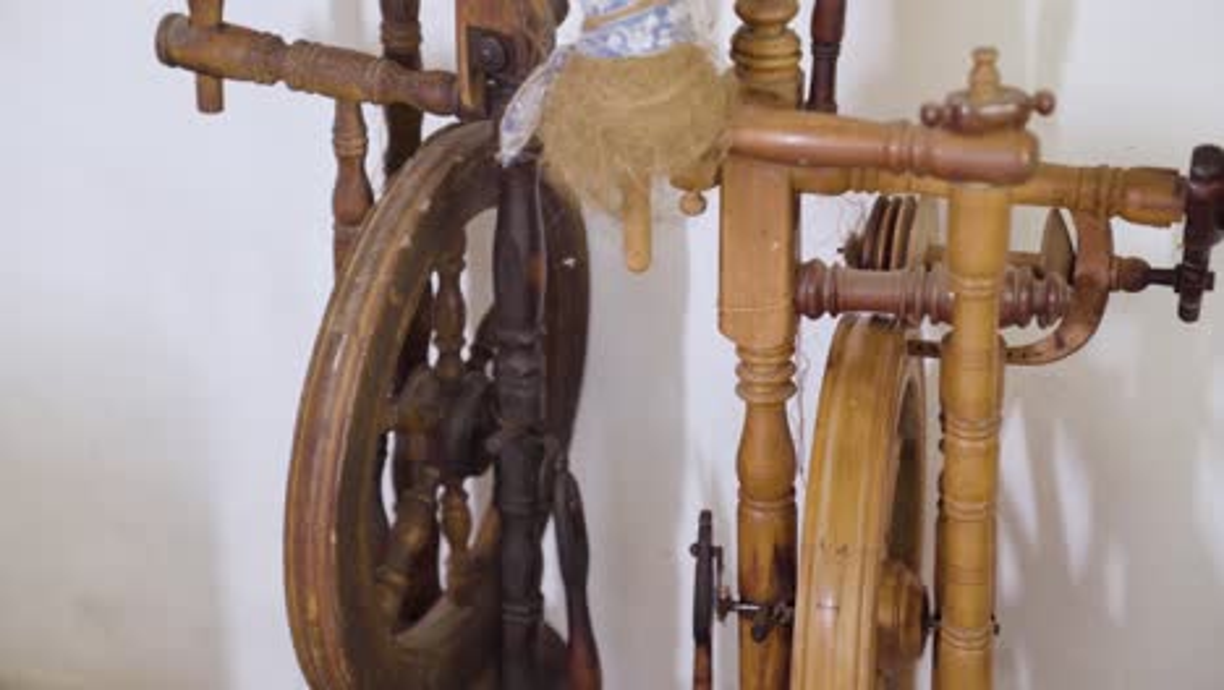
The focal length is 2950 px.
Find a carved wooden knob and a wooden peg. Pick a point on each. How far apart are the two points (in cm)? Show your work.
Carved wooden knob: at (987, 100), depth ~ 197.2 cm
Wooden peg: at (636, 226), depth ~ 212.9 cm
Difference across the image ~ 24.5 cm
Depth difference = 212.9 - 197.2 = 15.7 cm
Straight-line distance = sqrt(difference across the image**2 + depth difference**2) = sqrt(24.5**2 + 15.7**2) = 29.1 cm
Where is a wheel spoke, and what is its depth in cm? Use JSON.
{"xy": [406, 544], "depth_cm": 246.5}
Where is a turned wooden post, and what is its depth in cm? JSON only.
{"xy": [349, 181], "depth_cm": 246.8}
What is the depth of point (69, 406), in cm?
310.6
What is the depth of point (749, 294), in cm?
218.2
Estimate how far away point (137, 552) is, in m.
3.15
